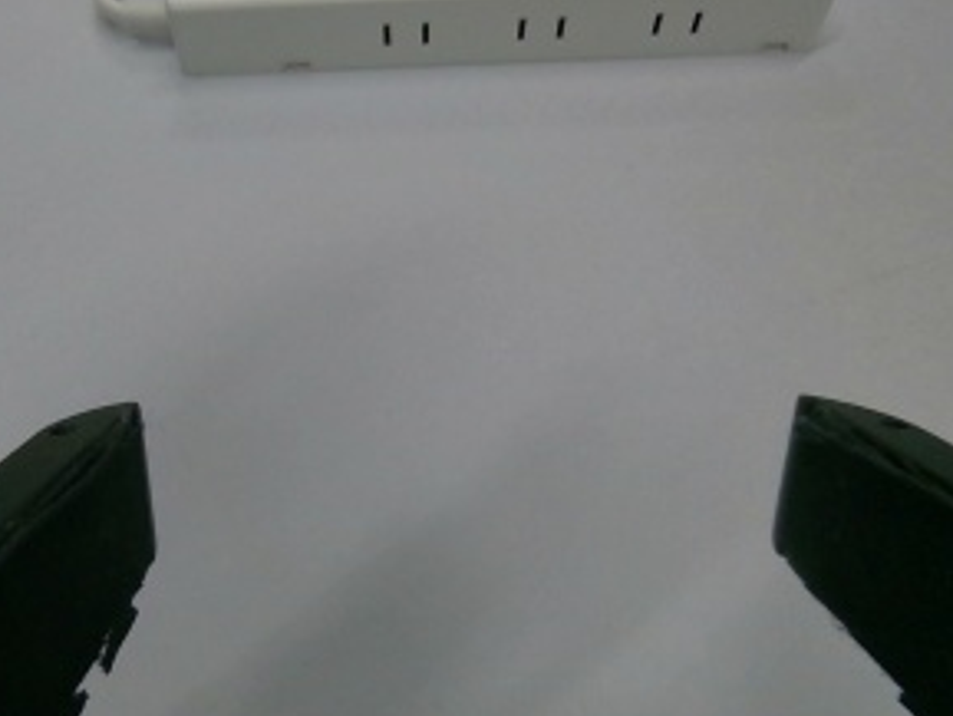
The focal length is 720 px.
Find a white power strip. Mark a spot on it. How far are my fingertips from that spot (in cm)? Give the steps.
Where the fingertips would meet: at (450, 437), depth ≈ 11.4 cm
White power strip: at (242, 34), depth ≈ 23.2 cm
Ahead = object depth - fingertip depth = 23.2 - 11.4 = 11.8 cm
Right of the fingertips ≈ -5.8 cm
Down from the fingertips ≈ -12.3 cm
Total distance = √(ahead² + right² + down²) = √(11.8² + (-5.8)² + (-12.3)²) = 18.0 cm
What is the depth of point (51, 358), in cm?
18.7
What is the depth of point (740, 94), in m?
0.229
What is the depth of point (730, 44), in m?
0.237
